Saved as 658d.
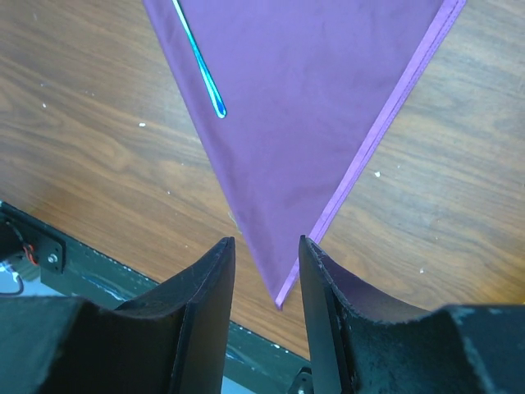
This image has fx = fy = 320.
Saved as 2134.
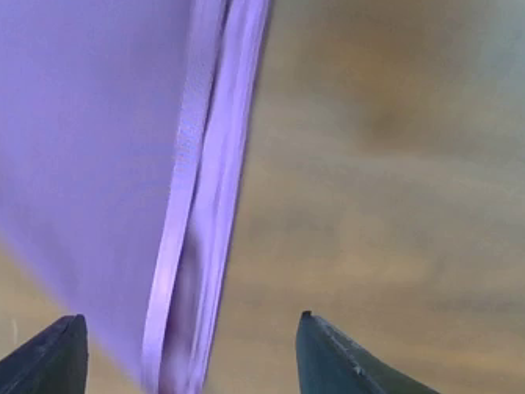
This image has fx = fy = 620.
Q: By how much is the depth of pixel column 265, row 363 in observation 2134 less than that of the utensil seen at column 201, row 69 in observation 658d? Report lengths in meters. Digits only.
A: 0.078
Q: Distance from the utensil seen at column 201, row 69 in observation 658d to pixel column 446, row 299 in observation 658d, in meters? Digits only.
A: 0.365
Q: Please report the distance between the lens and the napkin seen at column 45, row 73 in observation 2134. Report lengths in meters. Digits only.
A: 0.197
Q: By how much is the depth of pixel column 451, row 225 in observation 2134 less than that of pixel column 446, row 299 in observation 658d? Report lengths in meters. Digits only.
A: 0.161
